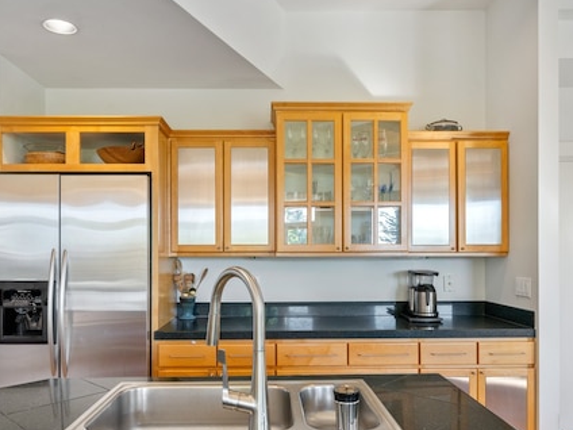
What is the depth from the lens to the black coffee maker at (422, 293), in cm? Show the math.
Opposite edges: (422, 269), (424, 322)
Actual size across the line of sight ≈ 35.1 cm
Apparent size = sqrt((424 - 422)^2 + (322 - 269)^2) = 53 px
Focal length ≈ 430 px
Distance = focal length * actual size / apparent size = 430 * 35.1 / 53 = 284.8 cm
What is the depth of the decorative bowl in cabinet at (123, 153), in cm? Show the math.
Opposite edges: (96, 153), (144, 153)
Actual size across the line of sight ≈ 30.0 cm
Apparent size = 144 - 96 = 48 px
Distance = focal length * actual size / apparent size = 430 * 30.0 / 48 = 268.8 cm
